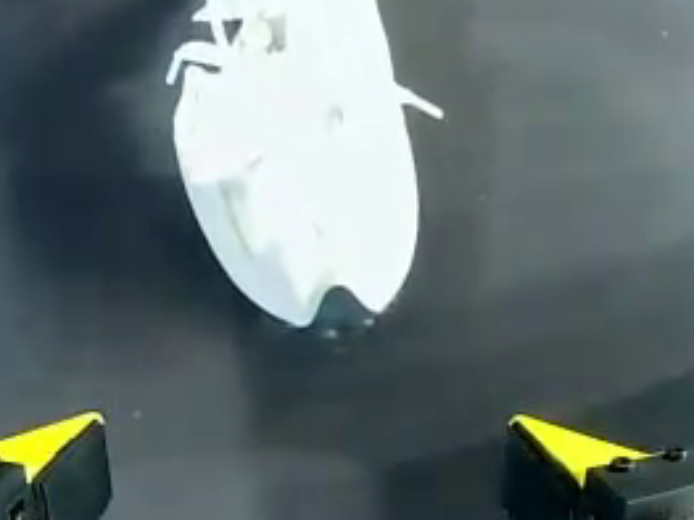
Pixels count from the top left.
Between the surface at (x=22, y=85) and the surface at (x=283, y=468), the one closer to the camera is the surface at (x=283, y=468).
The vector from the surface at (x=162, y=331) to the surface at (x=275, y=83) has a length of 12.8 cm.
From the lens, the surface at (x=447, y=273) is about 26.7 cm away.
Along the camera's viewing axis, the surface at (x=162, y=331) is 25.4 cm out.
